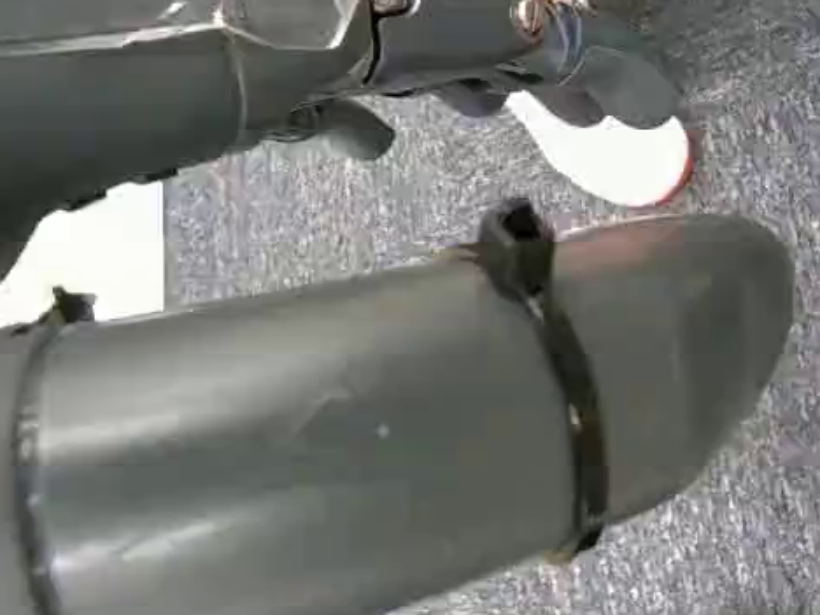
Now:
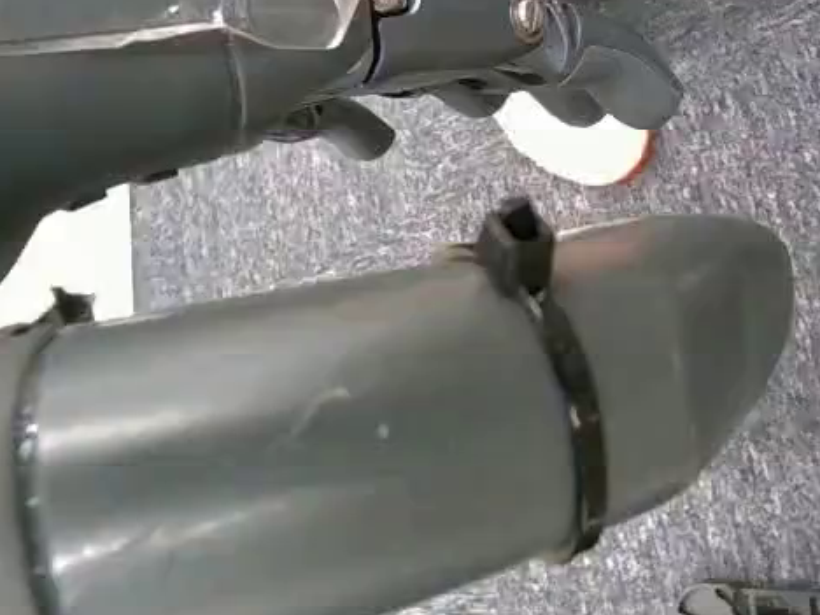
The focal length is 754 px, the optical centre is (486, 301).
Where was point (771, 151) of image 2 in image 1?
[816, 178]
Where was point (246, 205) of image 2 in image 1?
[277, 209]
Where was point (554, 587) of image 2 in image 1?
[577, 613]
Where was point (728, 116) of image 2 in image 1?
[771, 140]
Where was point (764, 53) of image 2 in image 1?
[812, 76]
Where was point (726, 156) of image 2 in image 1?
[768, 182]
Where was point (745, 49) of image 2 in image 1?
[792, 72]
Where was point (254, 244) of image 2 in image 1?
[285, 248]
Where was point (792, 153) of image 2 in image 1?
out of view
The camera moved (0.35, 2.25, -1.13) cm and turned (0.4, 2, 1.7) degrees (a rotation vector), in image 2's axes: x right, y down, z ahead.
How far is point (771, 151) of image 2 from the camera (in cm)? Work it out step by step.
Match in image 1: (816, 178)
Lens distortion: small
Corrected for the turn = (816, 178) rotated by (-0.4, -2, -1.7) degrees = (781, 176)
Parallax in y = 176 - 151 = 25 px
Pixels from centre = 176 - 301 = -125 px
Depth = (focal length * move down - pixels from centre * move ahead) / parallax = (754 * 2.25 - (-125) * (-1.13)) / 25 = (1696.5 - 141.25) / 25 = 1555.25 / 25 = 62.2 cm
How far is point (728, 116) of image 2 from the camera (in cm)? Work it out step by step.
Match in image 1: (771, 140)
Lens distortion: small
Corrected for the turn = (771, 140) rotated by (-0.4, -2, -1.7) degrees = (736, 140)
Parallax in y = 140 - 116 = 24 px
Pixels from centre = 140 - 301 = -161 px
Depth = (focal length * move down - pixels from centre * move ahead) / parallax = (754 * 2.25 - (-161) * (-1.13)) / 24 = (1696.5 - 181.93) / 24 = 1514.57 / 24 = 63.1 cm
